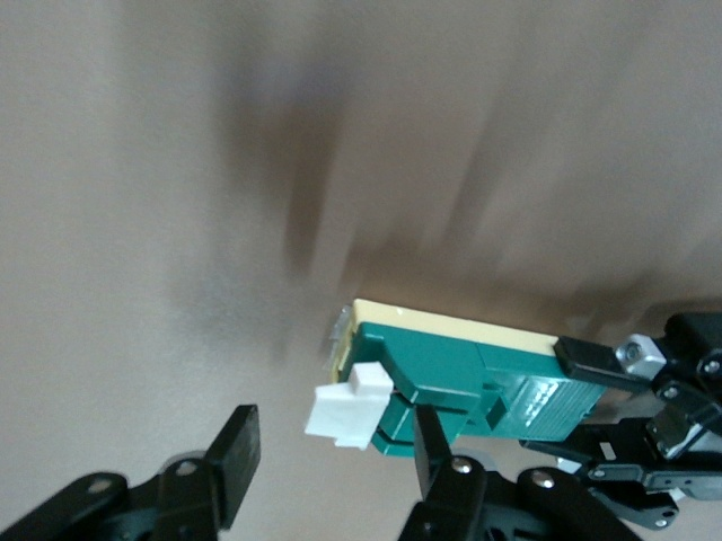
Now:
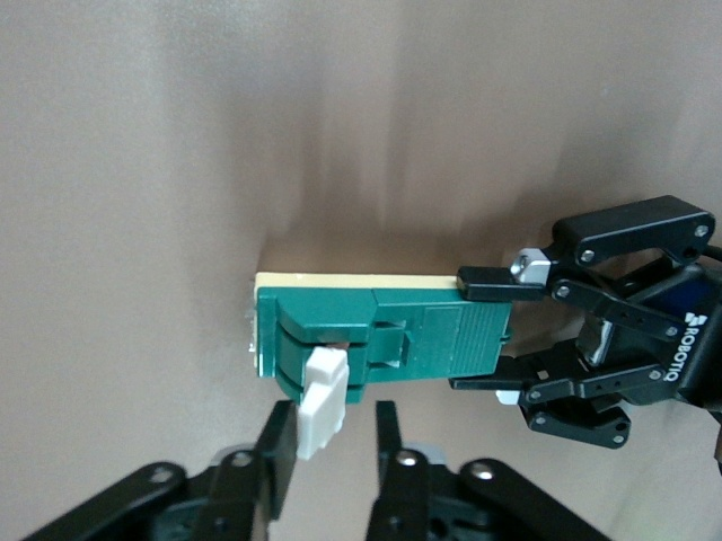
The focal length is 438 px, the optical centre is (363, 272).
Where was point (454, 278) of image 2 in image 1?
[551, 341]
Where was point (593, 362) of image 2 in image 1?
[667, 454]
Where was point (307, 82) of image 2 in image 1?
[478, 119]
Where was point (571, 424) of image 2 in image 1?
[621, 502]
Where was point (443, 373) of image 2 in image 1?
[518, 435]
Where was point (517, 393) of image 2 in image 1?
[578, 466]
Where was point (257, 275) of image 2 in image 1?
[356, 302]
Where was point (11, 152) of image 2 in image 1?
[134, 127]
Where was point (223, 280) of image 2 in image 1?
[319, 299]
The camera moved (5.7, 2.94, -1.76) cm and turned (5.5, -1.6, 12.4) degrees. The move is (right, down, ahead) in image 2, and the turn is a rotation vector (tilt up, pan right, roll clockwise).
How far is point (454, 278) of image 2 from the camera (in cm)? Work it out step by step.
In image 1: (551, 341)
Lens distortion: small
With the camera's turn undone = (551, 341) rotated by (-5.5, 1.6, -12.4) degrees = (584, 341)
Disparity in x = 584 - 454 = 130 px
Pixels from centre = 584 - 363 = 221 px
Depth = (focal length · move right - pixels from centre · move ahead) / disparity = (438 · 5.7 - 221 · (-1.76)) / 130 = (2496.6 - (-388.96)) / 130 = 2885.56 / 130 = 22.2 cm
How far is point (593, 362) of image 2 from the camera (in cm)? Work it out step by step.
In image 1: (667, 454)
Lens distortion: small
With the camera's turn undone = (667, 454) rotated by (-5.5, 1.6, -12.4) degrees = (737, 433)
Disparity in x = 737 - 593 = 144 px
Pixels from centre = 737 - 363 = 374 px
Depth = (focal length · move right - pixels from centre · move ahead) / disparity = (438 · 5.7 - 374 · (-1.76)) / 144 = (2496.6 - (-658.24)) / 144 = 3154.84 / 144 = 21.9 cm
